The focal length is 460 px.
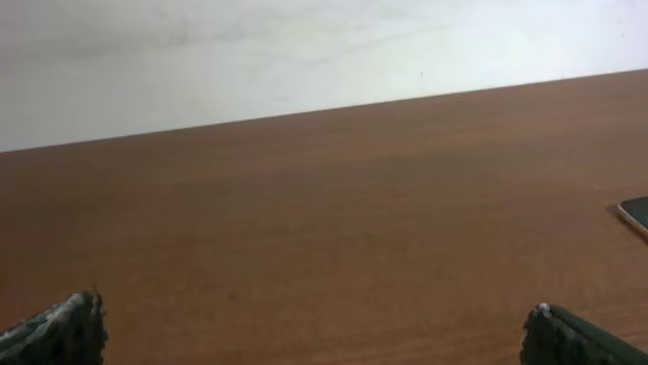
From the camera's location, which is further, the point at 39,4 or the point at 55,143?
the point at 55,143

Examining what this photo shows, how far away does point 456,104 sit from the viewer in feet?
1.921

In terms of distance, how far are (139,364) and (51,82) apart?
0.442 m

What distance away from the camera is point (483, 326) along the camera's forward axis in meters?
0.295

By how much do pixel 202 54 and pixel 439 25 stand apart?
303mm

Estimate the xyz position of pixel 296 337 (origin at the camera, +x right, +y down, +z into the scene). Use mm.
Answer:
(-18, 103, 306)

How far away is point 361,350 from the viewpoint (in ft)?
0.959

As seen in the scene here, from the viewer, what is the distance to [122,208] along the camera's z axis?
1.549 ft

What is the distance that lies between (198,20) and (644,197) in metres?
0.503

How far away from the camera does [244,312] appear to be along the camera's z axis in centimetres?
33.1

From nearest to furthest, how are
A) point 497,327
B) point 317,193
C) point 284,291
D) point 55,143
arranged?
point 497,327, point 284,291, point 317,193, point 55,143

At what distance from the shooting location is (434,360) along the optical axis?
27.9cm

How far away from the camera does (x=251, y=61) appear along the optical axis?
58.0 centimetres

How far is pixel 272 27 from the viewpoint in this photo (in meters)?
0.560

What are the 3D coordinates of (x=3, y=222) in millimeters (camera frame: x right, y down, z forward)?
(-338, 42, 478)

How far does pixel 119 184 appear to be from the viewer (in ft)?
1.697

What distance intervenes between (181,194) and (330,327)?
0.246 metres

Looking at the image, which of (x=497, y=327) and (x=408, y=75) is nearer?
(x=497, y=327)

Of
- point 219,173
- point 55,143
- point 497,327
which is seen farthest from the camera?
point 55,143

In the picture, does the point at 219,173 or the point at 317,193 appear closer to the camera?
the point at 317,193

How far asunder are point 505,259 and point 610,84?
14.81 inches

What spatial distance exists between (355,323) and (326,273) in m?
0.055

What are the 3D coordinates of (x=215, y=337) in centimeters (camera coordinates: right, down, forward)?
(-7.4, 10.6, 31.5)
